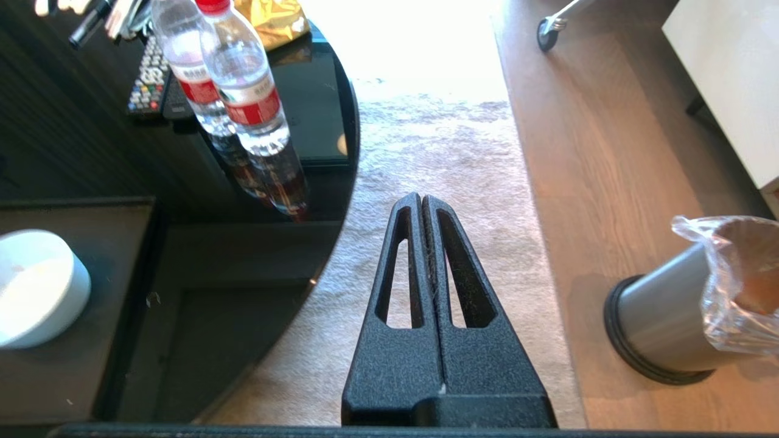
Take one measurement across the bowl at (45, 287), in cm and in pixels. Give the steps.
True size ≈ 11.8 cm
Edges: (45, 230), (45, 342)
Apparent size = 342 - 230 = 112 px
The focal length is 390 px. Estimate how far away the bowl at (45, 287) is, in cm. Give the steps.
Depth = focal length × true size / apparent size = 390 × 11.8 / 112 = 41.1 cm
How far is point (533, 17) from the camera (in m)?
1.37
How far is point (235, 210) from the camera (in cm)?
48.2
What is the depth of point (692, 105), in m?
1.15
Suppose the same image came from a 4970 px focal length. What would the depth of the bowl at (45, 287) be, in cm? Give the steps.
Depth = focal length × true size / apparent size = 4970 × 11.8 / 112 = 523.6 cm
